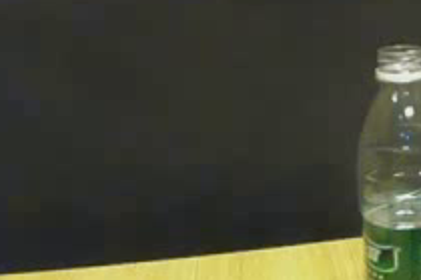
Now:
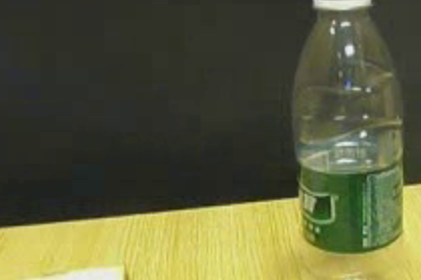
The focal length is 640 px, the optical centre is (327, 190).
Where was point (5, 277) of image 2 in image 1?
out of view
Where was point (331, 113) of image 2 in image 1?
[391, 170]
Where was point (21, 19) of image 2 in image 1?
[84, 69]
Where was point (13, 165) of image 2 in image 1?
[78, 206]
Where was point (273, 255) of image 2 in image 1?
out of view
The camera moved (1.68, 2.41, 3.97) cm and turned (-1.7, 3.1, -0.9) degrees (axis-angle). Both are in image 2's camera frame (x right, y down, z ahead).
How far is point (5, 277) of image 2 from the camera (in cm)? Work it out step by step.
Match in image 1: out of view, so can't triangulate
Depth by eye ≈ 44.0 cm
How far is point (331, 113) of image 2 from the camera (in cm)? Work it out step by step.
Match in image 1: (391, 170)
Lens distortion: too large to triangulate
Depth by eye ≈ 33.2 cm
